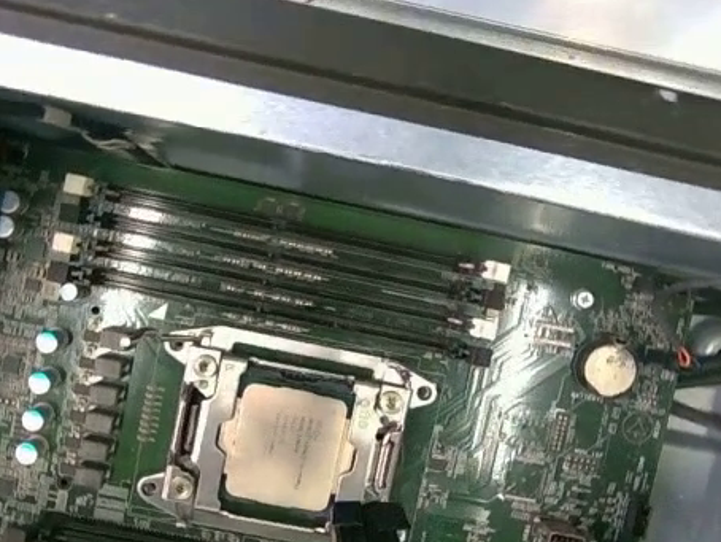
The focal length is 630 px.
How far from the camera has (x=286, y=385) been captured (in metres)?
0.233

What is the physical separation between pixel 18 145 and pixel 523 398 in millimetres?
213

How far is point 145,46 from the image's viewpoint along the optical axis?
8.3 centimetres

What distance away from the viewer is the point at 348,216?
237mm

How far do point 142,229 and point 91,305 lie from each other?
1.37 inches

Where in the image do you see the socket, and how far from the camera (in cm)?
(189, 423), 23.0 cm

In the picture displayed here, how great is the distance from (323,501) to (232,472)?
0.035m

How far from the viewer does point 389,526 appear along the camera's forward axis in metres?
0.142

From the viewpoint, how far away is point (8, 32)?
3.21 inches

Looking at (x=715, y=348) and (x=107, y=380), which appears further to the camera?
(x=715, y=348)

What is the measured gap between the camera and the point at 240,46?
0.084 m

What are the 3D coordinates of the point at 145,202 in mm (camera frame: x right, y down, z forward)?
(-80, -25, 229)

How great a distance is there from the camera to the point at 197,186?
0.761ft

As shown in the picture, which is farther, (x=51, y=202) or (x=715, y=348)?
(x=715, y=348)

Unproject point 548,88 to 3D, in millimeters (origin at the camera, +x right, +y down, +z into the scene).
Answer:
(25, -25, 87)

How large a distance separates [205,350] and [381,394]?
0.221 ft

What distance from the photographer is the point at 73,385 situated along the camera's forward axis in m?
0.229

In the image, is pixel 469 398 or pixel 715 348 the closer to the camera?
pixel 469 398
